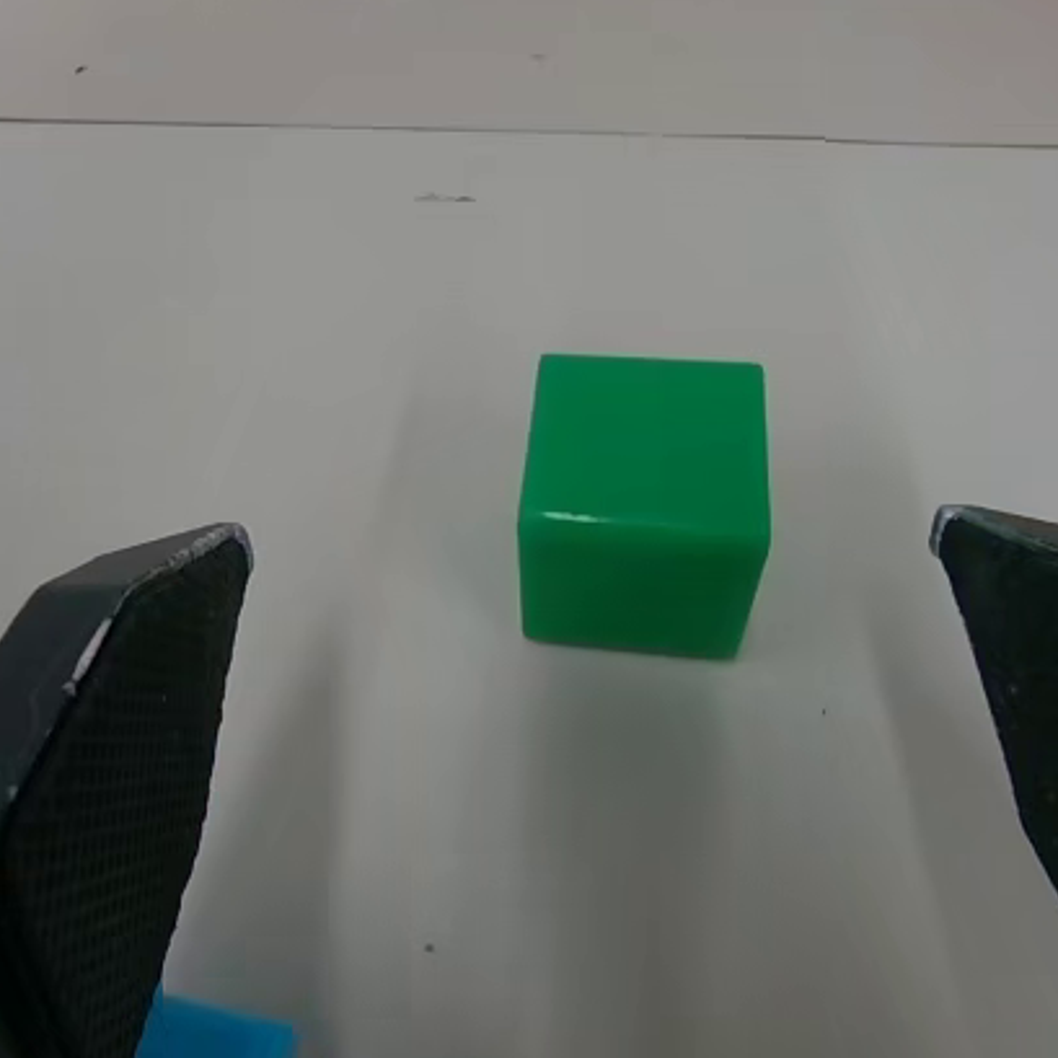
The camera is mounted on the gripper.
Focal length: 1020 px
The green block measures 1 in across.
